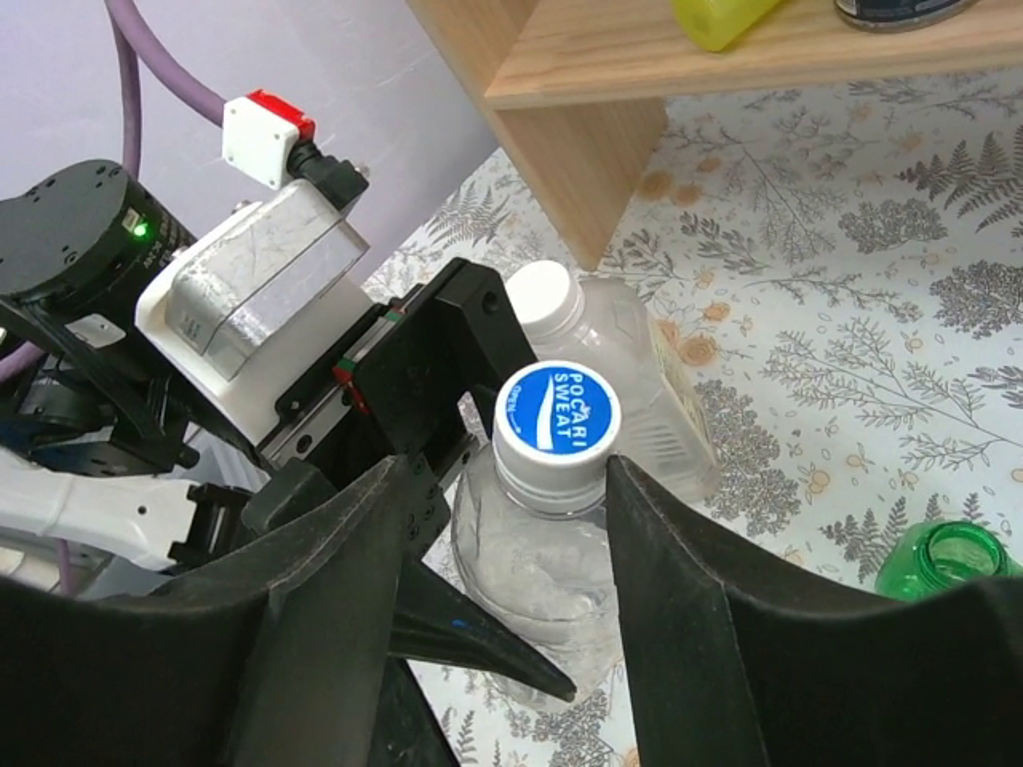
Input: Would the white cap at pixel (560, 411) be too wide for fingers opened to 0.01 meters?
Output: yes
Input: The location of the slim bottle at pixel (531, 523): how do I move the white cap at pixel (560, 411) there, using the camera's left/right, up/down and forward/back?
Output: 0.006 meters left, 0.031 meters down and 0.025 meters forward
